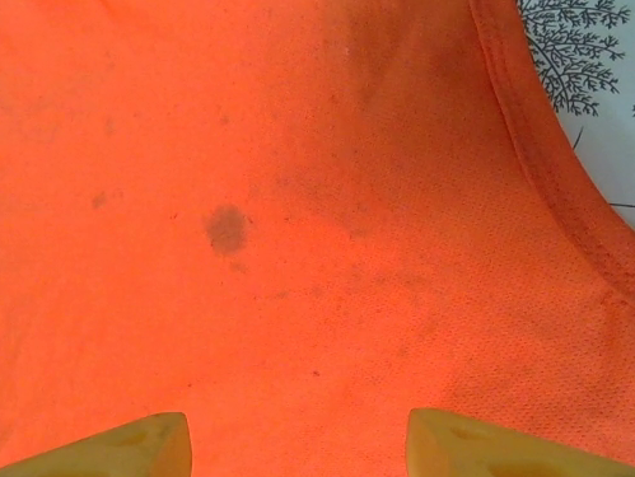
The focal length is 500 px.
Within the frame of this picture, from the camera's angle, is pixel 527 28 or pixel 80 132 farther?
pixel 80 132

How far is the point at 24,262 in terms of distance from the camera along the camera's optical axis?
0.297m

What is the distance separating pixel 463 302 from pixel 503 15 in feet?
0.313

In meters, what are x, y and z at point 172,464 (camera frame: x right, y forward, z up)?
(-0.024, 0.080, -0.037)

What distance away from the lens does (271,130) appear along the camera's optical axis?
209mm

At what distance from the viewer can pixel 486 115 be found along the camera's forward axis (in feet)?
0.548

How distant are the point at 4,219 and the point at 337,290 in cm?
24.2

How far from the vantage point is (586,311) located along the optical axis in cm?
15.3

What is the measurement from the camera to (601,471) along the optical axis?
68 millimetres

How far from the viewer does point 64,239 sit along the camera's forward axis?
0.912 feet

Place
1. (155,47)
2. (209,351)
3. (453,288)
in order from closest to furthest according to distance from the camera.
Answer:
(453,288) < (209,351) < (155,47)

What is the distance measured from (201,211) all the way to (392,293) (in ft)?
0.321

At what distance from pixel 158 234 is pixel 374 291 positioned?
11.6cm

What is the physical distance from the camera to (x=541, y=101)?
0.159 metres

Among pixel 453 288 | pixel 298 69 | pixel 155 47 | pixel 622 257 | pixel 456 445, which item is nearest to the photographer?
pixel 456 445

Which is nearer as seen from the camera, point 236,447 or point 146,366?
point 236,447

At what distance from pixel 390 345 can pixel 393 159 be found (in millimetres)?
68

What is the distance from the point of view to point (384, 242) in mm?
184

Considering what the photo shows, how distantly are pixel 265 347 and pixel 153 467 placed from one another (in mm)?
139

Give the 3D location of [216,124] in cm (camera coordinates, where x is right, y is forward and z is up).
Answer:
(-4.6, 22.4, 5.2)

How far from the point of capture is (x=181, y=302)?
0.232 metres

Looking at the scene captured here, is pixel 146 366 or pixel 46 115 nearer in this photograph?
pixel 146 366

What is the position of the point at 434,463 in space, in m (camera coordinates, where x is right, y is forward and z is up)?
(0.018, 0.078, -0.036)
